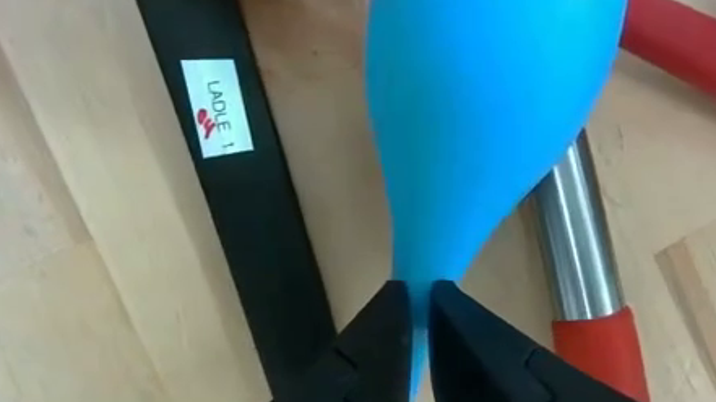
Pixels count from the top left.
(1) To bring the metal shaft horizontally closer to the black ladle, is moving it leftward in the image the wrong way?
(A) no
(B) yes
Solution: (A) no
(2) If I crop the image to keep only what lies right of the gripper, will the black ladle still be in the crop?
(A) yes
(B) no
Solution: (B) no
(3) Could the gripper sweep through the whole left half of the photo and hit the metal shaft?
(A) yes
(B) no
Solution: (B) no
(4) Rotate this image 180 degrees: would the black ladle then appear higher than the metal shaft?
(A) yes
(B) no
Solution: (B) no
